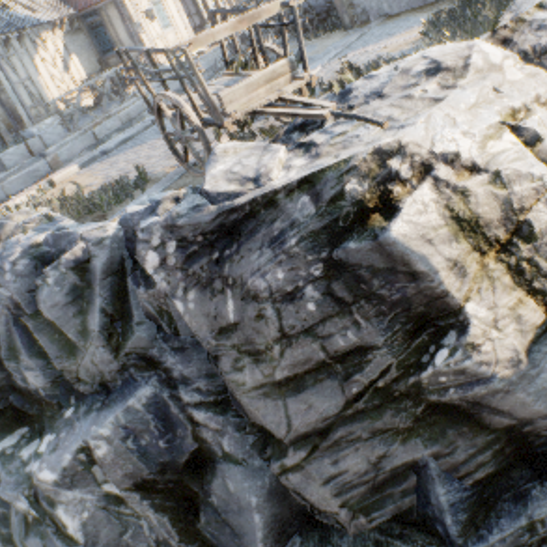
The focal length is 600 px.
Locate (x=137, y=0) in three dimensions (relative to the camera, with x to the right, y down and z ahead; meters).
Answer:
(-5.32, -10.82, 23.02)

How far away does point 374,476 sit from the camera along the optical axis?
680 centimetres

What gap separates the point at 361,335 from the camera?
6009 mm

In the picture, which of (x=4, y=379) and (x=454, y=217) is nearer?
(x=454, y=217)

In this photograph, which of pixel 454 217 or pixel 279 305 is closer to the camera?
pixel 454 217

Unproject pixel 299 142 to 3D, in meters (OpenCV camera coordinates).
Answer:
(0.30, -1.41, 6.26)

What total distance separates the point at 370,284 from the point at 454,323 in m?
0.94

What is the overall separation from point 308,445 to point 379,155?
3214 millimetres

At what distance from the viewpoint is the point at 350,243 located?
5505 mm

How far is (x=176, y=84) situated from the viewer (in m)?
20.9

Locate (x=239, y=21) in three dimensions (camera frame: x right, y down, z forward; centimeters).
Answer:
(-37, -292, 667)

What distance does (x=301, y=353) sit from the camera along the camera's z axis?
6112 mm

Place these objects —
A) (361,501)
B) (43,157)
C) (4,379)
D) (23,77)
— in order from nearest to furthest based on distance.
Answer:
(361,501) → (4,379) → (43,157) → (23,77)

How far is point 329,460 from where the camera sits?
6.67 m

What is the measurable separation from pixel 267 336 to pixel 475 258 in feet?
7.16

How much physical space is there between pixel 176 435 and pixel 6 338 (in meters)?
2.71

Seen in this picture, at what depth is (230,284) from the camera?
605 centimetres

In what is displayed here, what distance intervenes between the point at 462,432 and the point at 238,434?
2.49m

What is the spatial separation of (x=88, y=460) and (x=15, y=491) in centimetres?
173

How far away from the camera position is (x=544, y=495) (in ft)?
22.5

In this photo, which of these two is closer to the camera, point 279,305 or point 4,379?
point 279,305

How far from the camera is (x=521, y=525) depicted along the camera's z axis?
674cm

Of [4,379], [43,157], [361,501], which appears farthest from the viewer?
[43,157]
